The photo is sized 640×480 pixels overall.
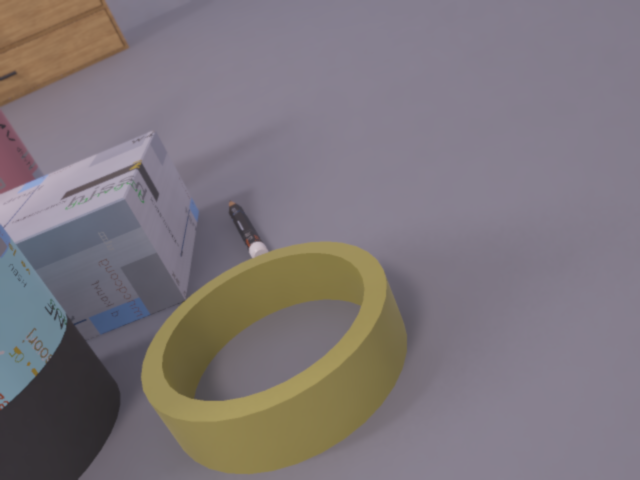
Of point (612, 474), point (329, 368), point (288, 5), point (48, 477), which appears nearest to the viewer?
point (612, 474)

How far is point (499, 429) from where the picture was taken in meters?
0.159

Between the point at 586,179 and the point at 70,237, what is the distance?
0.228m

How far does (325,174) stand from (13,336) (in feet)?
0.689

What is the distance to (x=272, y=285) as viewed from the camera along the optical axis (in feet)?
0.797

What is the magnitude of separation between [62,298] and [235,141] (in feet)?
0.810

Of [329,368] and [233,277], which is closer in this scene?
[329,368]

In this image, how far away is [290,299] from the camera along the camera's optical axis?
247 millimetres

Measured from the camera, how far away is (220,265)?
1.002 feet

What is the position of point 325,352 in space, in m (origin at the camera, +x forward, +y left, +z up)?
(0.214, -0.002, -0.041)

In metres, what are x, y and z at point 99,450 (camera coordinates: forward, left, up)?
(0.213, 0.081, -0.077)

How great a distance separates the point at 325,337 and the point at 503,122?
178 millimetres

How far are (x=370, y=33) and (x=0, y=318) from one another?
56.3cm

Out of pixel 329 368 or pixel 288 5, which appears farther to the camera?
pixel 288 5

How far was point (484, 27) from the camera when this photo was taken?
1.663 feet

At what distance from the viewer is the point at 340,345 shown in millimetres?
175

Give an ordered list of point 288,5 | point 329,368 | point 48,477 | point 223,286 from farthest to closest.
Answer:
point 288,5, point 223,286, point 48,477, point 329,368

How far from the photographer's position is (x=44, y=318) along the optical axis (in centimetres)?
20.4

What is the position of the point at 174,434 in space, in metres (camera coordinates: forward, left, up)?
(0.189, 0.047, -0.063)

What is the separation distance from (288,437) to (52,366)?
0.090 meters

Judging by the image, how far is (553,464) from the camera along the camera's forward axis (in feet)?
0.476

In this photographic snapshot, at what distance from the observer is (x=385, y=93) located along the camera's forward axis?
451mm
